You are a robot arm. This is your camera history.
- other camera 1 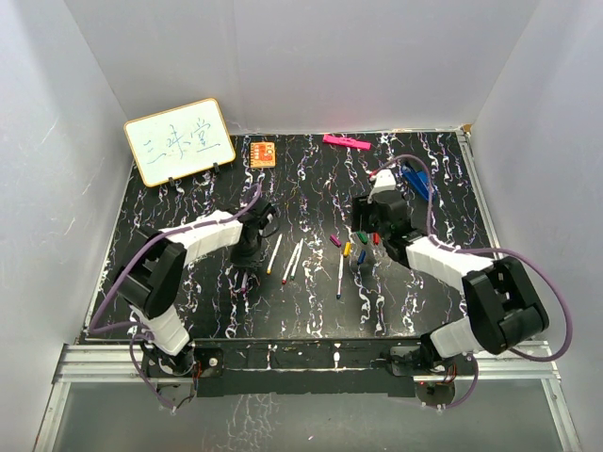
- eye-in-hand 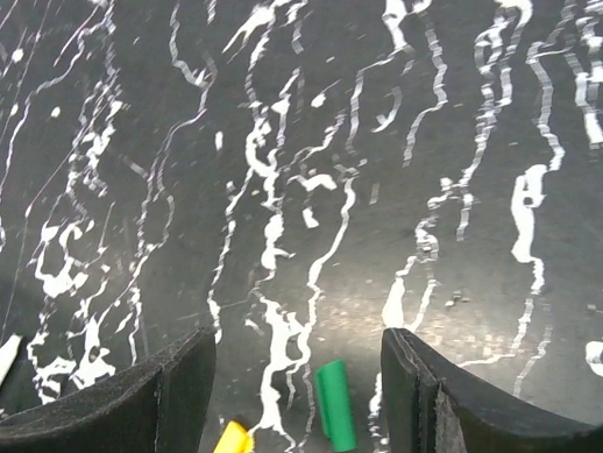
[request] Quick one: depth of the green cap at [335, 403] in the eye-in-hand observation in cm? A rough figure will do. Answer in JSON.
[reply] {"estimate_cm": 21}
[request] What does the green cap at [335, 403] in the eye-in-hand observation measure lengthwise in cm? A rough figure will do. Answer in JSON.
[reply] {"estimate_cm": 4}
